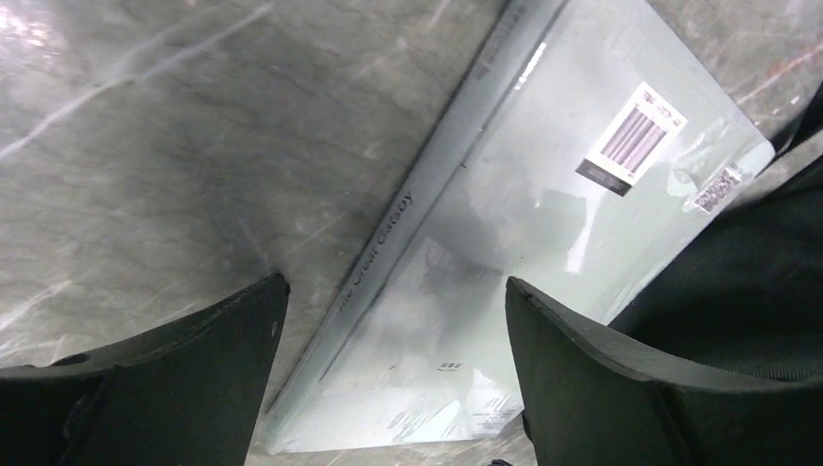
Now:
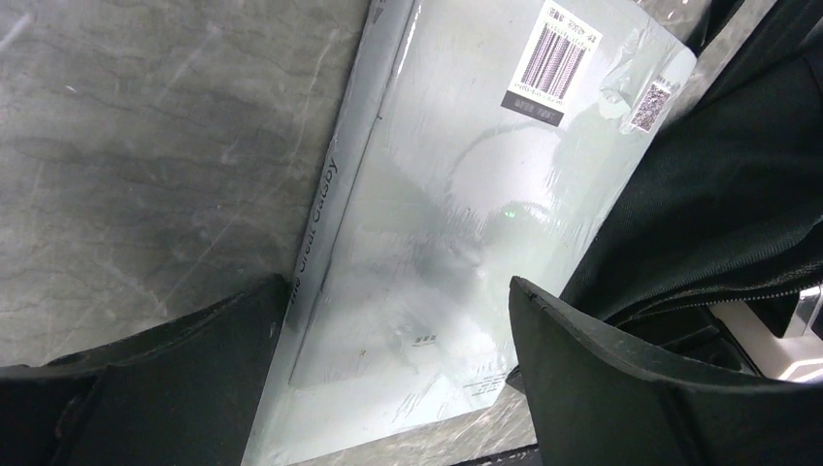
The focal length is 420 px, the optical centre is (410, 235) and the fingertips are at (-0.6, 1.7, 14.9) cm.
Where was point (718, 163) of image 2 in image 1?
[778, 259]
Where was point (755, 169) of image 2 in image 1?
[816, 275]
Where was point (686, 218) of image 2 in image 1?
[733, 303]
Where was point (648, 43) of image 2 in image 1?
[730, 133]
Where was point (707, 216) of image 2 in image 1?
[754, 305]
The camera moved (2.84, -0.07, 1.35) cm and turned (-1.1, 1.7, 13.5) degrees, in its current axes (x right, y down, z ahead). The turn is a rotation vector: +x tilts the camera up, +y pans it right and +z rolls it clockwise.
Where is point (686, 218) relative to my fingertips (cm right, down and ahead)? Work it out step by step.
In image 1: (733, 303)
Lens distortion: small
Without the rotation = (733, 303) rotated by (1.1, -1.7, -13.5) degrees = (719, 219)
Disparity in x = 719 - 686 = 33 px
Pixels from centre = 719 - 410 = 309 px
Depth = (focal length × move right - pixels from centre × move ahead) / disparity = (420 × 2.84 - 309 × 1.35) / 33 = (1192.8 - 417.15) / 33 = 775.65 / 33 = 23.5 cm
Right of the camera ≈ 15.7 cm
Down from the camera ≈ -0.9 cm
Offset = (right, down, depth) - fingertips = (15.7, -0.9, 23.5) - (-0.6, 1.7, 14.9) = (16.3, -2.6, 8.6) cm
Is that point where the fingertips would close? no
